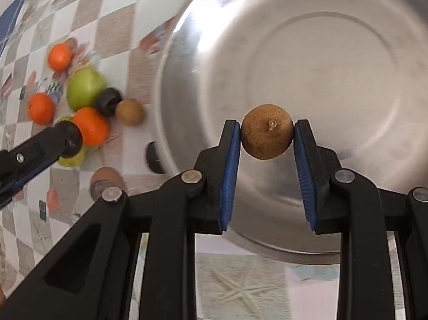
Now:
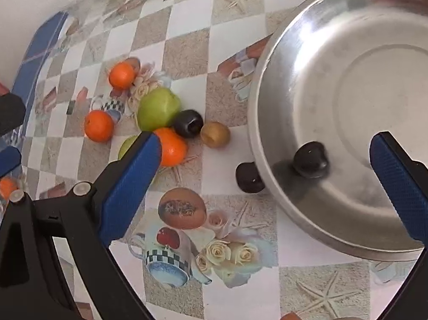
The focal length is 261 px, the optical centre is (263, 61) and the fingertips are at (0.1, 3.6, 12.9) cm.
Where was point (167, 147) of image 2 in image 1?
[88, 127]
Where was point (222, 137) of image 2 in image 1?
[134, 116]
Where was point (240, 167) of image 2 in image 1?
[150, 146]
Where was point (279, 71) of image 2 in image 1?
[187, 45]
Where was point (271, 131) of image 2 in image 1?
[174, 109]
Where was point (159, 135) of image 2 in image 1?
[77, 116]
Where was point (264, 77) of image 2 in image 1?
[169, 53]
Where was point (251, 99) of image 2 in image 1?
[154, 76]
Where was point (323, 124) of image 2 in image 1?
[233, 101]
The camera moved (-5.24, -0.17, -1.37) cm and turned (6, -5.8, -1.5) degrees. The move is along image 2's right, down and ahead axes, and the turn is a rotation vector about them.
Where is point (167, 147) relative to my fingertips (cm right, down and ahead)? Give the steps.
Same point in image 1: (88, 127)
Lens distortion: too large to triangulate
Depth by eye ≈ 20.4 cm
Right of the camera ≈ -8.2 cm
Down from the camera ≈ 7.5 cm
From the fingertips = (right, down, depth) - fingertips = (-8.2, 7.5, 20.4) - (0.1, 3.6, 12.9) = (-8.3, 3.9, 7.5) cm
Between the fingers? no
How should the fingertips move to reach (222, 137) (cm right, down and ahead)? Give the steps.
Same point in image 1: (134, 116)
Lens distortion: too large to triangulate
Depth by eye ≈ 20.7 cm
Right of the camera ≈ -3.4 cm
Down from the camera ≈ 6.3 cm
From the fingertips = (right, down, depth) - fingertips = (-3.4, 6.3, 20.7) - (0.1, 3.6, 12.9) = (-3.5, 2.7, 7.8) cm
Between the fingers? no
